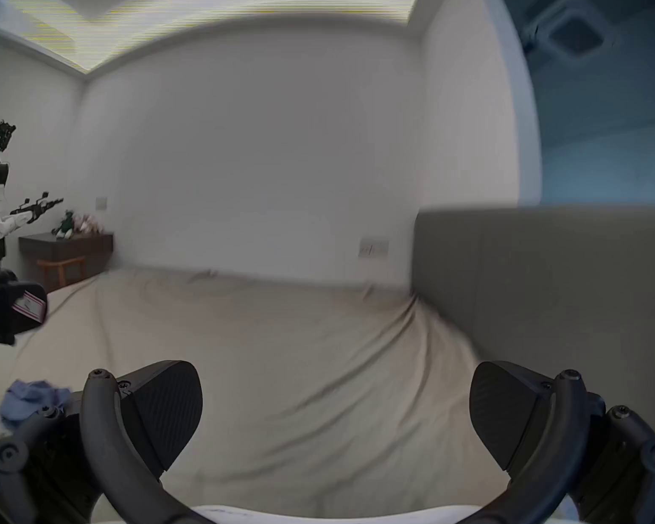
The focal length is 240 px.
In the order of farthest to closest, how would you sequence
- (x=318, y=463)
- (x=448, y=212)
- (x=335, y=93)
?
(x=335, y=93)
(x=448, y=212)
(x=318, y=463)

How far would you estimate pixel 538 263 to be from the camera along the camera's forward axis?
1.353 feet

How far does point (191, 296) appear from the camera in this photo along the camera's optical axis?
105.2 centimetres

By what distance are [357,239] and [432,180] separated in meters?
0.57

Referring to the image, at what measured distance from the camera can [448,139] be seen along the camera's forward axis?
1.03 meters

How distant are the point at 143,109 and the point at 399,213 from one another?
2.11 m

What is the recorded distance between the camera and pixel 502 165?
0.63m

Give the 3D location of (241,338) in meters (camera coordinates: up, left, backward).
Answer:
(-0.256, 0.285, -0.745)

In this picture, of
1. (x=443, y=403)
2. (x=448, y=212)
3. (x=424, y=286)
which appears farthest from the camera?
(x=424, y=286)

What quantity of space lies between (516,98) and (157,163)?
6.709 ft

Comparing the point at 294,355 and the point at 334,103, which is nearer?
the point at 294,355

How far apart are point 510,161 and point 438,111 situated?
0.74m

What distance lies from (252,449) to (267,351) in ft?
1.17

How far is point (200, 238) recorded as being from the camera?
4.756 feet

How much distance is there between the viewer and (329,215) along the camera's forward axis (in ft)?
4.64

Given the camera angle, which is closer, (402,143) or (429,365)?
(429,365)

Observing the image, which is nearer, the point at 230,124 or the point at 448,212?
the point at 448,212

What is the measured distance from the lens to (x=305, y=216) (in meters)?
1.42

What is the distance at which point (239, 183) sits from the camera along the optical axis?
1.39m

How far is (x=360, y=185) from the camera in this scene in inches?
54.36

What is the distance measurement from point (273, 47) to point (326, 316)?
178.5 cm

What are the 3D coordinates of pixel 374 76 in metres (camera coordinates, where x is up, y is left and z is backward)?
(1.213, -0.304, -1.257)

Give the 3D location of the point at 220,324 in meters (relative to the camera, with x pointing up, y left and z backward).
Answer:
(-0.232, 0.396, -0.822)
